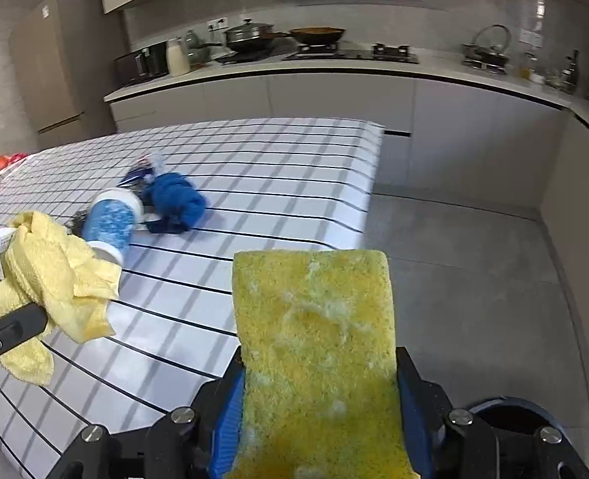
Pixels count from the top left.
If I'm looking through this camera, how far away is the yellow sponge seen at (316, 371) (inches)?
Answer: About 3.9 in.
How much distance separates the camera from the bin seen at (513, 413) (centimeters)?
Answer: The camera is 31.6 cm from the bin seen at (513, 413).
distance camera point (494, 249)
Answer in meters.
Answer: About 1.436 m.
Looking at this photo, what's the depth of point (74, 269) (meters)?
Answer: 0.157 m.
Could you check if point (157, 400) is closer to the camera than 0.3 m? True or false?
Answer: true
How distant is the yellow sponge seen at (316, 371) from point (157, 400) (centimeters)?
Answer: About 16.4 cm, straight-line.
